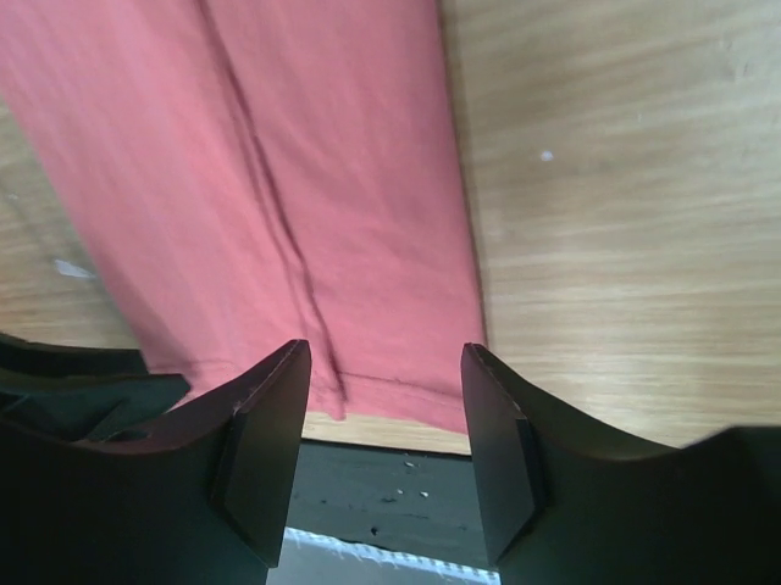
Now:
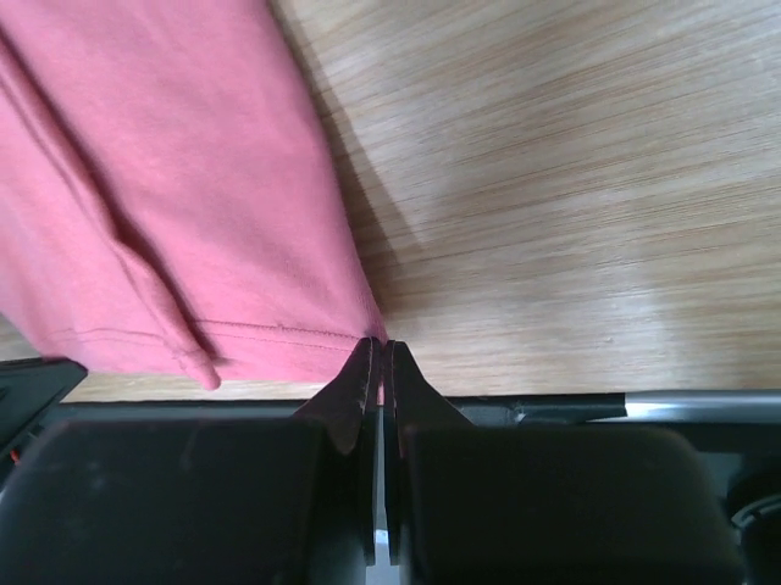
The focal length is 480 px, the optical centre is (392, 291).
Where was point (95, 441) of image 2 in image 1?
on the gripper
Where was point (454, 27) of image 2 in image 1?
[614, 257]
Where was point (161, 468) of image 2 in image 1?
on the gripper
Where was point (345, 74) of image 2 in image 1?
[534, 263]
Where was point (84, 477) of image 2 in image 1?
on the gripper
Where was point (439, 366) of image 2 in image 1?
hidden
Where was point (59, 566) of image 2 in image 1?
on the gripper
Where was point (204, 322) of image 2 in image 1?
[355, 385]
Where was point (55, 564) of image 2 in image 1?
on the gripper
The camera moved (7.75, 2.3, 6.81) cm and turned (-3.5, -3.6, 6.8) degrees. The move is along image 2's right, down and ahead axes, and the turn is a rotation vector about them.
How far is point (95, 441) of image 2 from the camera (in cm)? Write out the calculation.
Same point in image 1: it moves with the camera, so can't triangulate
Depth ≈ 3.4 cm
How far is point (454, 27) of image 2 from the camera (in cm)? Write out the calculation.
Same point in image 1: (614, 257)
Lens distortion: small
With the camera's turn undone = (614, 257) rotated by (3.5, 3.6, -6.8) degrees = (646, 197)
Shift in x = 646 − 454 = 192 px
Pixels from centre = 646 − 392 = 254 px
Depth = (focal length × move right − pixels from centre × move ahead) / shift = (480 × 7.75 − 254 × 6.81) / 192 = (3720 − 1729.74) / 192 = 1990.26 / 192 = 10.4 cm
